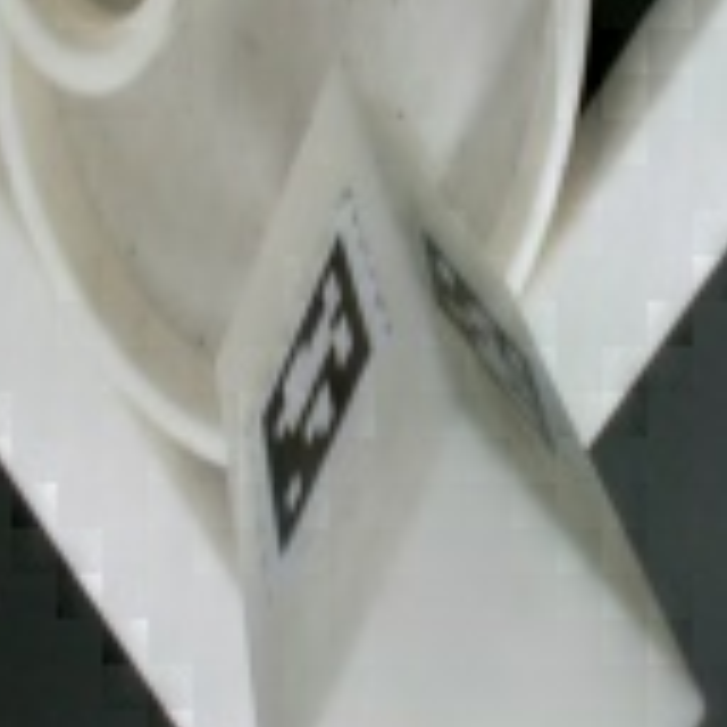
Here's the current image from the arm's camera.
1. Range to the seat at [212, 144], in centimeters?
17.9 centimeters.
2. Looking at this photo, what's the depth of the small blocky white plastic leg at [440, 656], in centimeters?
9.7 centimeters.
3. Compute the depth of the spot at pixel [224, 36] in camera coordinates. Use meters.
0.175 meters.
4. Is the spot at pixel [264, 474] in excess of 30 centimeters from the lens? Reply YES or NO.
NO.
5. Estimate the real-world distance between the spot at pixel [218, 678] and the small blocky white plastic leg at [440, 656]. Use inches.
3.5 inches.
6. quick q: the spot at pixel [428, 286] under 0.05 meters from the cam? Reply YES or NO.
NO.
